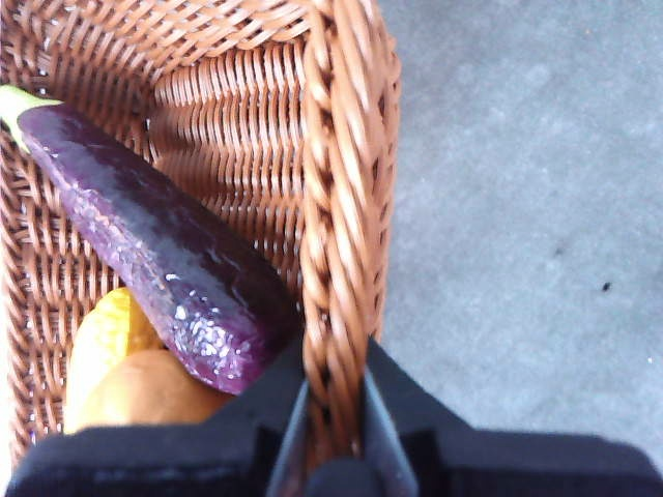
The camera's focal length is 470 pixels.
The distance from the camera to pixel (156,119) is 239 millimeters.
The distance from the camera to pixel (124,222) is 156 millimeters.
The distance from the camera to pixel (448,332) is 245 millimeters.
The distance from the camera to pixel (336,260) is 96 millimeters.
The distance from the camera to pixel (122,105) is 235 millimeters.
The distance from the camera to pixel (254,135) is 198 millimeters.
